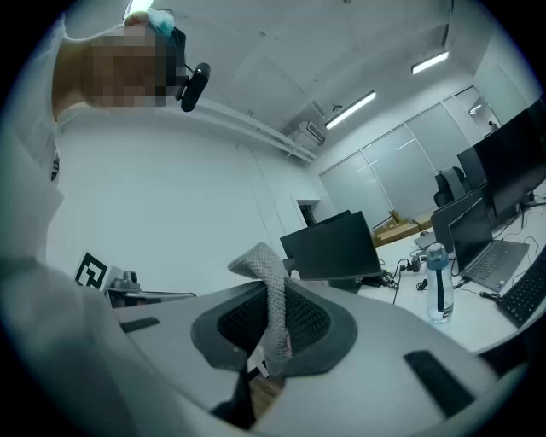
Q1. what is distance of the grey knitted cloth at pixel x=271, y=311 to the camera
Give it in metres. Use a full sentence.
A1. The distance between the lens and the grey knitted cloth at pixel x=271, y=311 is 0.08 metres.

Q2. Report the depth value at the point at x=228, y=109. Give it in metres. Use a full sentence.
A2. The point at x=228, y=109 appears at a camera distance of 1.29 metres.

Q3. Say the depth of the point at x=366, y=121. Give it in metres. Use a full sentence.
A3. From where the picture was taken, the point at x=366, y=121 is about 2.23 metres away.

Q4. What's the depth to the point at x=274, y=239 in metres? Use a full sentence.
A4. Looking through the camera, the point at x=274, y=239 is about 1.64 metres away.

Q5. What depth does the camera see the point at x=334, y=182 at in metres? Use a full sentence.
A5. Measured from the camera, the point at x=334, y=182 is 2.99 metres away.

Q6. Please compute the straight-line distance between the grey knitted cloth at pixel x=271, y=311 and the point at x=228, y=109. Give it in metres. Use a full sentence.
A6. In the real scene, the grey knitted cloth at pixel x=271, y=311 and the point at x=228, y=109 are separated by 1.94 metres, point to point.

